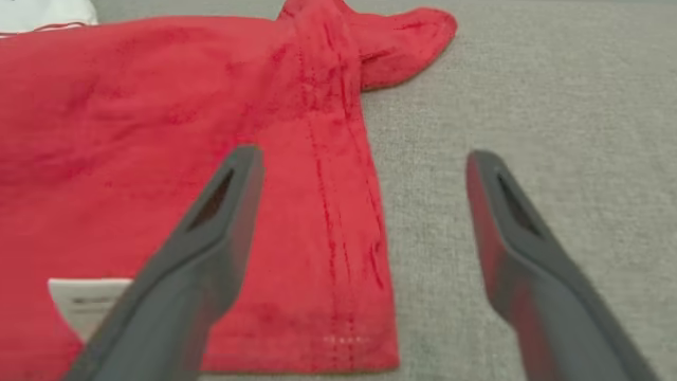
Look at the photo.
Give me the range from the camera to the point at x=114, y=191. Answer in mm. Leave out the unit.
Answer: 190
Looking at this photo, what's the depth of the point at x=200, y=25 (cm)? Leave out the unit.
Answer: 22.1
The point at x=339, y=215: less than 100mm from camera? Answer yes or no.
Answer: no
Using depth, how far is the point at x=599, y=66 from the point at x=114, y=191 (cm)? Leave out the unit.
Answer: 22.7
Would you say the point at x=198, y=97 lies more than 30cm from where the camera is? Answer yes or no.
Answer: no
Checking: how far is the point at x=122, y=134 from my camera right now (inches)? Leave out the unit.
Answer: 7.9
